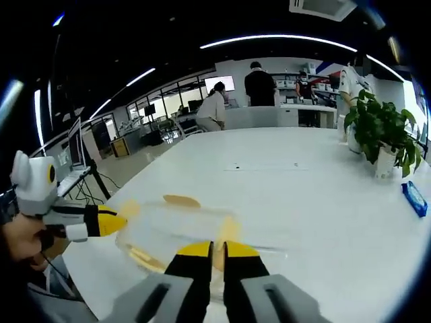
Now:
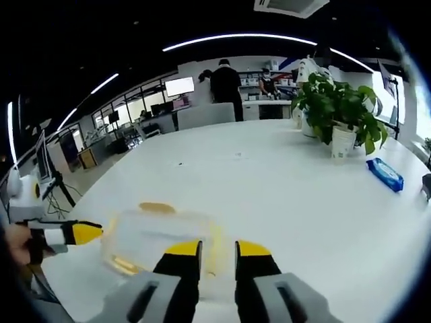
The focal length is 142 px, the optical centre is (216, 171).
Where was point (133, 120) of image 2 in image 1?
[169, 114]
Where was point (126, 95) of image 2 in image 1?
[163, 89]
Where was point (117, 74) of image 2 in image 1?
[154, 68]
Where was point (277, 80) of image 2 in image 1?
[314, 84]
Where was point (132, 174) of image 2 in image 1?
[181, 173]
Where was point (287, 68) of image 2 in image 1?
[324, 73]
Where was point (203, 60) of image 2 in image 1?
[241, 60]
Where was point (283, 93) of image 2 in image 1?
[320, 98]
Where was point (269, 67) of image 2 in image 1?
[307, 70]
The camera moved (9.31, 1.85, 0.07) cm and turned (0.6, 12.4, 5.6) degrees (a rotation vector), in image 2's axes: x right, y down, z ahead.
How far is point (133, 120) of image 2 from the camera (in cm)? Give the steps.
Match in image 1: (169, 114)
Lens distortion: too large to triangulate
Depth by eye ≈ 389.7 cm
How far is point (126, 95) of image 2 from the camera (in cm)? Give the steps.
Match in image 1: (163, 89)
Lens distortion: too large to triangulate
Depth by eye ≈ 355.1 cm
